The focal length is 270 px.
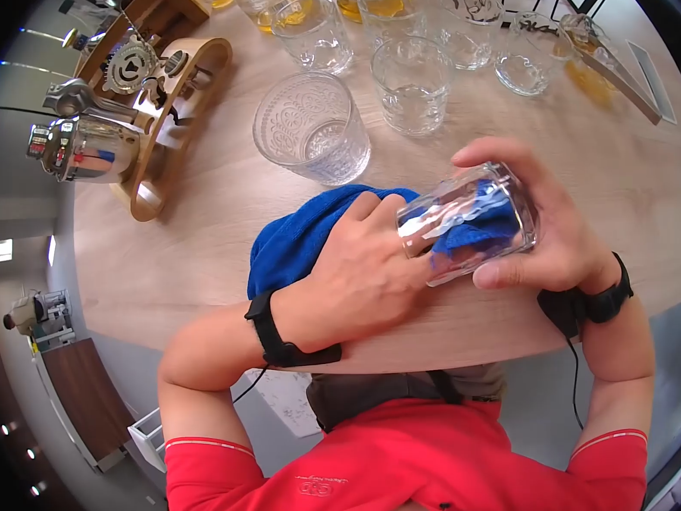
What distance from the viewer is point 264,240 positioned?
0.247m

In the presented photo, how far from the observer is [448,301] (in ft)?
0.807

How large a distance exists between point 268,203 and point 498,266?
0.238 meters

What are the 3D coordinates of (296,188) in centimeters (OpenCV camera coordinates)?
(-4.9, -7.2, 27.7)

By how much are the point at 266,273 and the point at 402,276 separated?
129 mm

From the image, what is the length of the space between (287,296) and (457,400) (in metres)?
0.315

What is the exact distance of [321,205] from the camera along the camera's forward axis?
0.232 meters

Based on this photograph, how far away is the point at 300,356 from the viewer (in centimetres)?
21.9

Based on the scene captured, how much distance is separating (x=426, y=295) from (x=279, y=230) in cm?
15.5

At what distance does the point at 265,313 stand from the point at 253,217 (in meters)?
0.124

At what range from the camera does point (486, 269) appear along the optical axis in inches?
5.90

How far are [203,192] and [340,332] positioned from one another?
0.820 feet

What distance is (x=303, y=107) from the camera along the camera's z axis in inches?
8.30

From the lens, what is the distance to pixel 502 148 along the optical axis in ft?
0.417

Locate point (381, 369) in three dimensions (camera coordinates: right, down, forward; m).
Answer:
(0.044, 0.126, 0.272)

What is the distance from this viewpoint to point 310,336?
207mm

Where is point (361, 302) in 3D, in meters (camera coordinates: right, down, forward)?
(0.016, 0.035, 0.193)

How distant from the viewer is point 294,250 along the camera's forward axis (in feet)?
0.778
